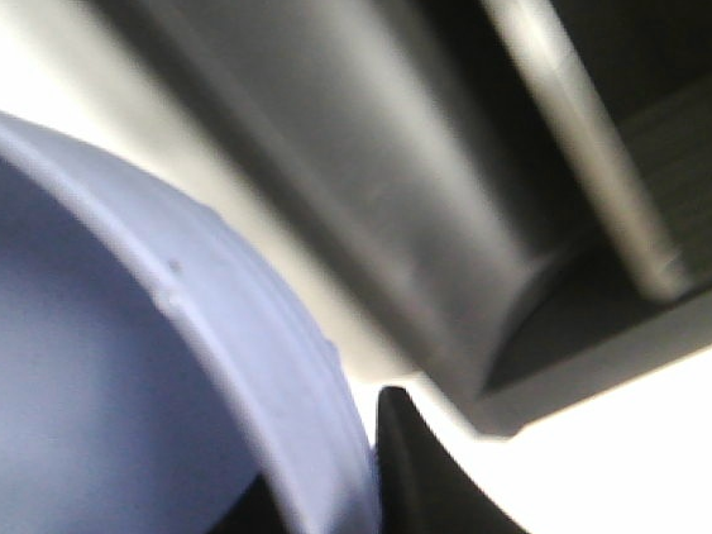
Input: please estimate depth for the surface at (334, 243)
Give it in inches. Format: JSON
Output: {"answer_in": 11.7}
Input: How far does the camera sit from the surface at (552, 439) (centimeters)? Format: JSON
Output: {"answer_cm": 48.5}
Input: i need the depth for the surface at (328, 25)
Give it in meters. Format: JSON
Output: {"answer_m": 0.276}
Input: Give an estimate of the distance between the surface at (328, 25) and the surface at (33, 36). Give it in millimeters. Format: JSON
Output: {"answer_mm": 137}
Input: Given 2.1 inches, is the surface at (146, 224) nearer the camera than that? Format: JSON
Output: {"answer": false}
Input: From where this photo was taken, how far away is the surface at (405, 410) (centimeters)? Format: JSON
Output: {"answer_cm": 10.3}
